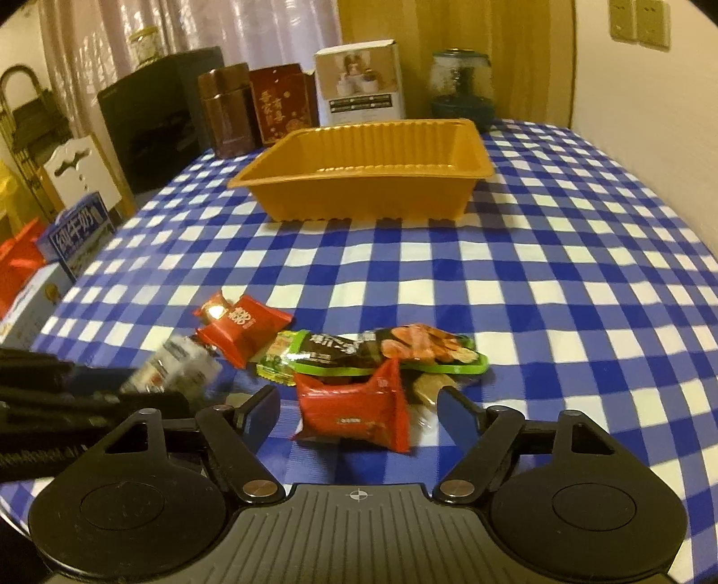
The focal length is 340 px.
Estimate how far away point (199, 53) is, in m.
0.67
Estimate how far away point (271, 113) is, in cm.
55.6
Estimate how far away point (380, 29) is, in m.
0.50
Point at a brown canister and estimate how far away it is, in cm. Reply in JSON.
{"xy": [225, 92], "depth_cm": 51.3}
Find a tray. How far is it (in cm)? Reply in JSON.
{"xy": [348, 181], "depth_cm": 30.9}
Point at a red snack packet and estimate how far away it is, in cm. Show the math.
Pixel: (370, 410)
Edge pixels: (299, 405), (406, 405)
Size in pixels = 406 - 299 = 107 px
Real size: about 5.6 cm
Distance from the camera = focal length * real size / size in pixels = 340 * 5.6 / 107 = 17.8 cm
